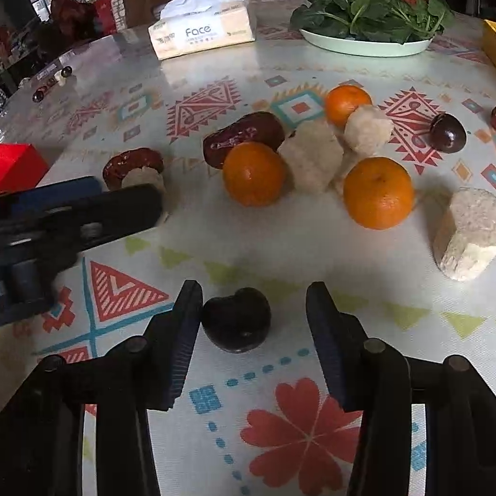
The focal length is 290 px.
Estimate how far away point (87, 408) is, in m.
0.107
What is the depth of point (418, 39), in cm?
22.4
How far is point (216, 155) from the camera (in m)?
0.166
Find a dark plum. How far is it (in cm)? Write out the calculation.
Location: (236, 325)
Edges: (204, 332), (271, 311)
Apparent size = √((271 − 204)² + (332 − 311)²) = 70 px
True size ≈ 2.7 cm
Depth = focal length × true size / apparent size = 290 × 2.7 / 70 = 11.2 cm
